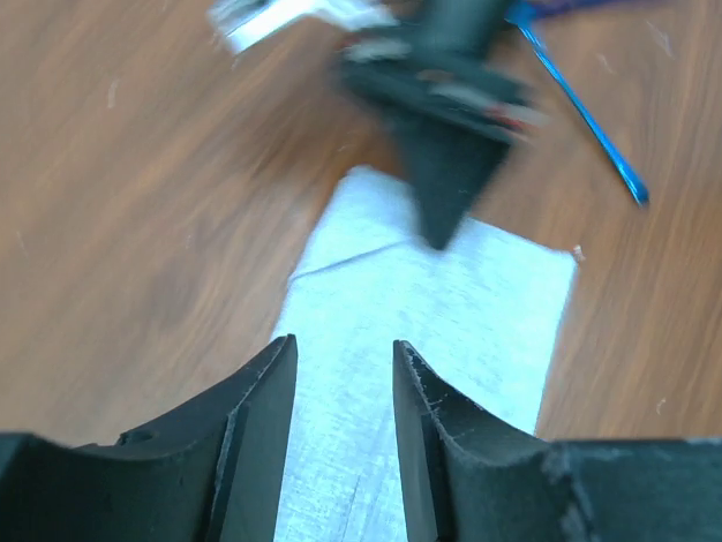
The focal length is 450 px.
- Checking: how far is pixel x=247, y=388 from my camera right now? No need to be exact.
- 99 millimetres
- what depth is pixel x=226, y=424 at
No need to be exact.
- 79 millimetres
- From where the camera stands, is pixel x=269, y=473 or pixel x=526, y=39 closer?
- pixel x=269, y=473
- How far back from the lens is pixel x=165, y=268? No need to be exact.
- 278 millimetres
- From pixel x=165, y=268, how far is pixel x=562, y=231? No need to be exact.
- 262 millimetres
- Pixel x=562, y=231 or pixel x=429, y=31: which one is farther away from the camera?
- pixel x=562, y=231
